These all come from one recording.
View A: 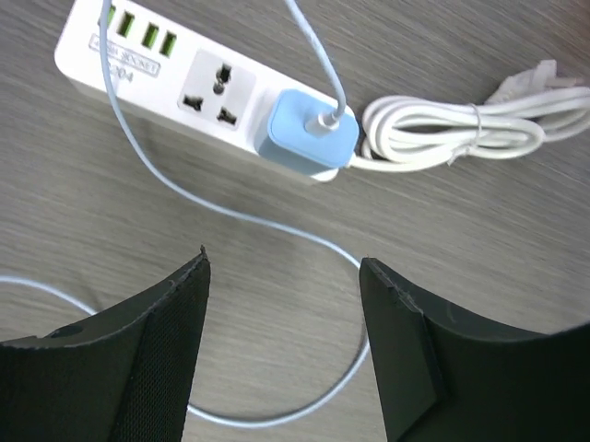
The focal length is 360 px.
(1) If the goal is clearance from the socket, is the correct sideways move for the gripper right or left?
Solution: right
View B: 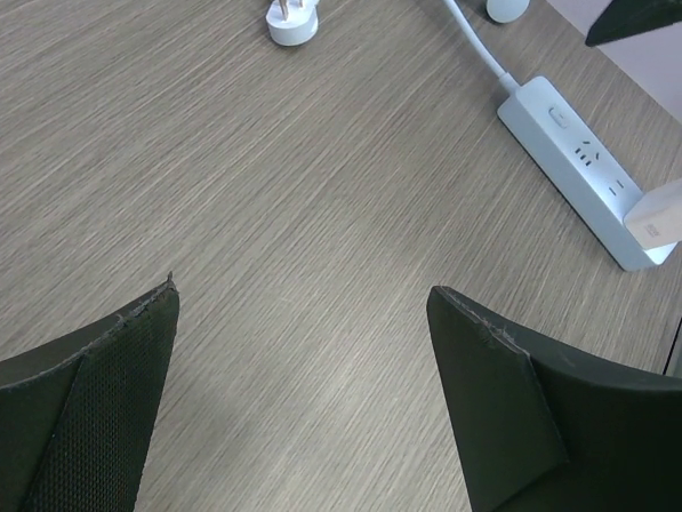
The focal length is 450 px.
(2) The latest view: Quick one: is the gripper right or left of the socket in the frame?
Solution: left
